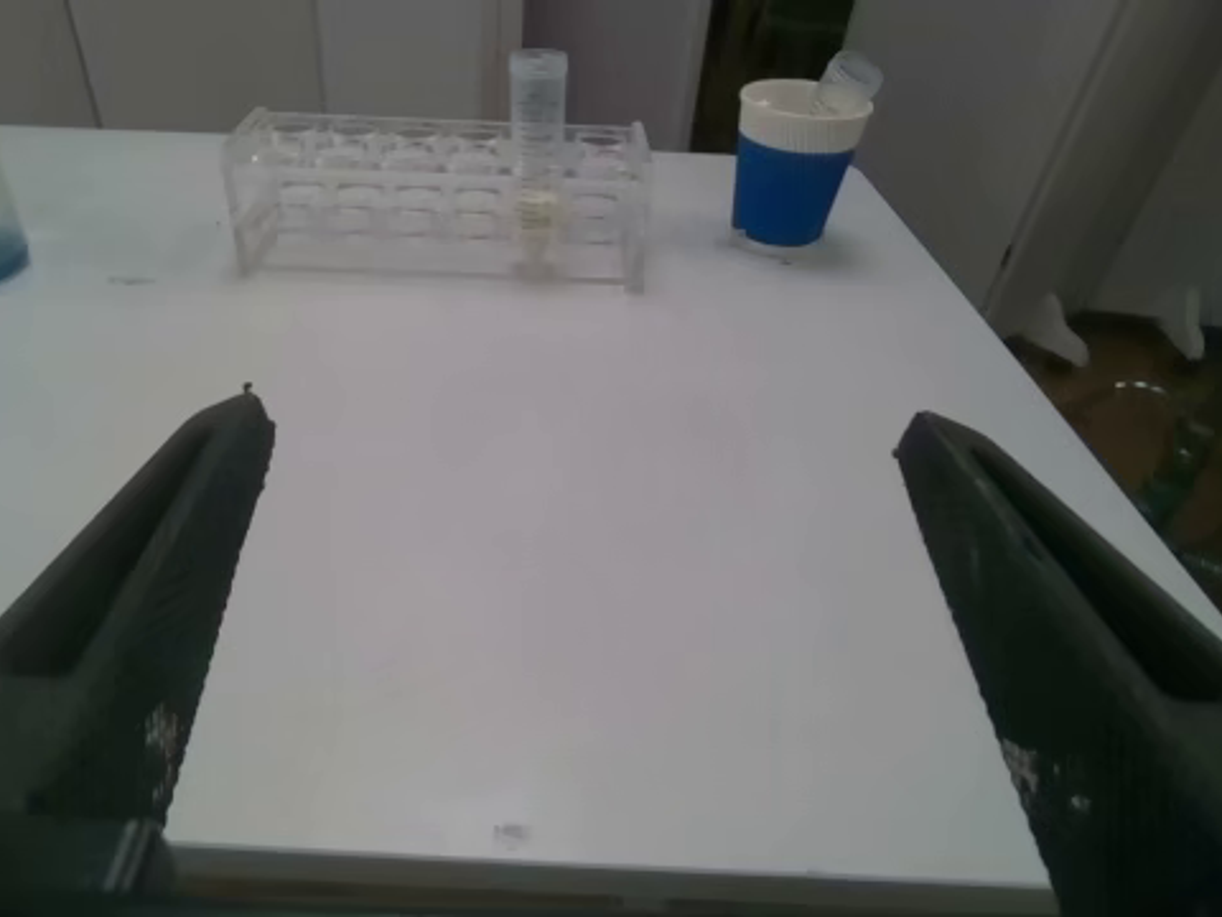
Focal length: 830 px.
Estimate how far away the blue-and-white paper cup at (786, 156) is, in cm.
49.4
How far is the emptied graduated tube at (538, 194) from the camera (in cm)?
44.2
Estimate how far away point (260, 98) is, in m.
1.352
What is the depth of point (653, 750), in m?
0.255
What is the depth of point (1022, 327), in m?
1.707
